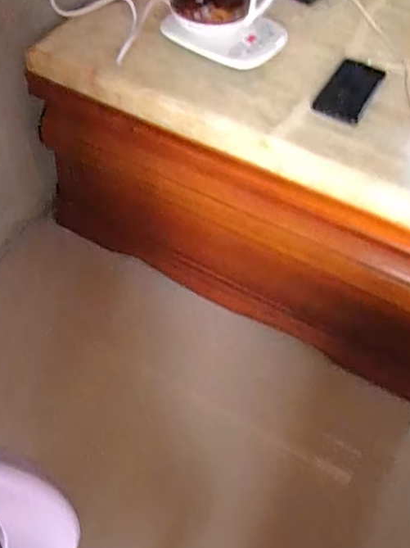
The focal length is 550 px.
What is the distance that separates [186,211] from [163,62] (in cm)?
27.5

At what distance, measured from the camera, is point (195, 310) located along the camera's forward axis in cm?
131.9

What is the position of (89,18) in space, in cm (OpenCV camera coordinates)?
(-21.3, -47.2, 97.9)

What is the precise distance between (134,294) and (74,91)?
537 millimetres

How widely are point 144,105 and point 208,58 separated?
0.506 ft

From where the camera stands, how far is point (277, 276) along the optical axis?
1.058 meters

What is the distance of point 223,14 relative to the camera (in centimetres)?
91.0

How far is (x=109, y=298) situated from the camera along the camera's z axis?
4.375 ft

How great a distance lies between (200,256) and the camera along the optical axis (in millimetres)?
1121

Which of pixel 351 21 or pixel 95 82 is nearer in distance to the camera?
pixel 95 82

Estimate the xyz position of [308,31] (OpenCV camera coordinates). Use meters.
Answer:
(0.196, -0.460, 1.042)

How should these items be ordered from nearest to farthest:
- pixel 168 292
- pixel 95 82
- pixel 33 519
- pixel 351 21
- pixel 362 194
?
1. pixel 33 519
2. pixel 362 194
3. pixel 95 82
4. pixel 351 21
5. pixel 168 292

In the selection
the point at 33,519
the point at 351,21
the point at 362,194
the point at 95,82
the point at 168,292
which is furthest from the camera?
the point at 168,292

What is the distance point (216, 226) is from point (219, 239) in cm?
3.3

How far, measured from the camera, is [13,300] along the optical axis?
1.301m

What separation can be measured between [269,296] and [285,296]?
34 millimetres

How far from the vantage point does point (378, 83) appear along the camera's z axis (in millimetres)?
942

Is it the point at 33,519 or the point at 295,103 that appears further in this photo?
the point at 295,103

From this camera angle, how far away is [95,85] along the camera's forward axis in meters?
0.926

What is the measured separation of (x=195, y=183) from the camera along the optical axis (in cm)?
97.0

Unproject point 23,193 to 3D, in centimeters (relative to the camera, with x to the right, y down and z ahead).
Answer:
(-39.7, -17.5, 117.0)

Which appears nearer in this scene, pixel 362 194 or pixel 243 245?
pixel 362 194

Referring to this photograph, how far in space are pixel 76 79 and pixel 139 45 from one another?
13.8 centimetres
